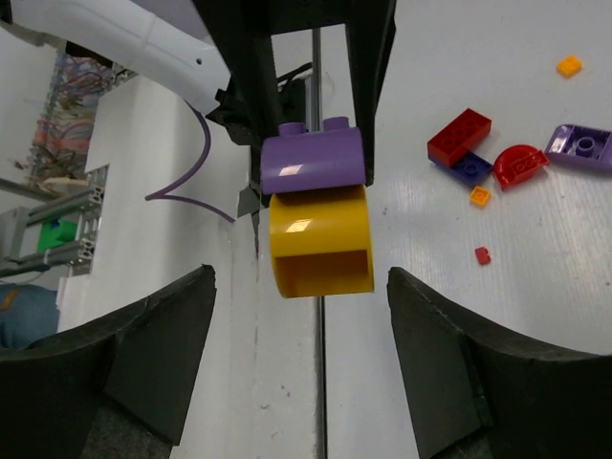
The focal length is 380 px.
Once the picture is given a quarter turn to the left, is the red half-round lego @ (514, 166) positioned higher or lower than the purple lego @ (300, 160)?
Higher.
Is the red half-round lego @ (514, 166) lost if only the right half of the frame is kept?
No.
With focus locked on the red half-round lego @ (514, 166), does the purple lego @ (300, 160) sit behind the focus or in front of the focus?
In front of the focus.
